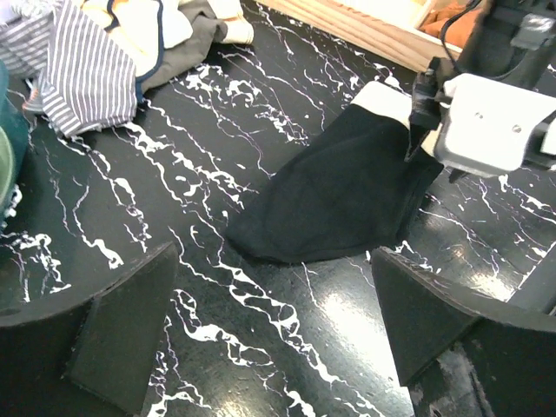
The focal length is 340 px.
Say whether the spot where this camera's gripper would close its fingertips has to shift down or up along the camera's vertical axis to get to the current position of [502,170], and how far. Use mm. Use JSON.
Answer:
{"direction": "up", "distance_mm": 42}

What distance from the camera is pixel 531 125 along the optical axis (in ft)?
0.579

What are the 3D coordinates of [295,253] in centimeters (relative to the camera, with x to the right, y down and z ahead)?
(1.7, 4.2, 34.5)

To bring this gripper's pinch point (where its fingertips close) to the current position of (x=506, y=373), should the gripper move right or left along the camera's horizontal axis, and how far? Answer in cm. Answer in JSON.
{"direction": "right", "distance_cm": 4.5}

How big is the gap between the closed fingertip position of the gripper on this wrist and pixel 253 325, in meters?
0.195

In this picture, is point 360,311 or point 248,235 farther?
point 248,235

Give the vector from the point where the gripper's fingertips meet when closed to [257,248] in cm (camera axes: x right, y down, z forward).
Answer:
(-2.0, 1.9, 19.9)

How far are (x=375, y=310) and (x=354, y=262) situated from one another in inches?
1.96

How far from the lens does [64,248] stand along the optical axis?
13.90 inches

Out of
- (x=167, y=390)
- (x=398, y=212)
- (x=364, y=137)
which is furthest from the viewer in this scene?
(x=364, y=137)

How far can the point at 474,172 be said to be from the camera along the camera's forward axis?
7.85 inches

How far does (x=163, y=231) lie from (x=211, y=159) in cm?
9.8

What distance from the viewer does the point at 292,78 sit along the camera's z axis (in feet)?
1.418

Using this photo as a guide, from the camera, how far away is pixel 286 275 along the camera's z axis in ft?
1.112

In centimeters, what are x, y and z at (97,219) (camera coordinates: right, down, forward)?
(-19.7, 0.8, 36.5)

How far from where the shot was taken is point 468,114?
0.185m

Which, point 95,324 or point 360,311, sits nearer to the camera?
point 95,324

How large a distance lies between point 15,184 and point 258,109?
288 mm

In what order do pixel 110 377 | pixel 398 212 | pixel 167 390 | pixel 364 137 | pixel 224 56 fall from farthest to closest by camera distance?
pixel 224 56 → pixel 364 137 → pixel 398 212 → pixel 167 390 → pixel 110 377

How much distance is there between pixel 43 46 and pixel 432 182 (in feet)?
1.563

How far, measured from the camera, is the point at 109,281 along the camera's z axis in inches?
3.90

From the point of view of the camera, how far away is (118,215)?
1.201ft

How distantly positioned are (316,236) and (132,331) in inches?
10.31

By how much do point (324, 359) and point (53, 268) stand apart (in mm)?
287

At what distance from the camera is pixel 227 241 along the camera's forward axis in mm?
353

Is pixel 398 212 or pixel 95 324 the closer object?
pixel 95 324

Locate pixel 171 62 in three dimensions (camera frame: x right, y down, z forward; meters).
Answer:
(-0.138, -0.191, 0.431)
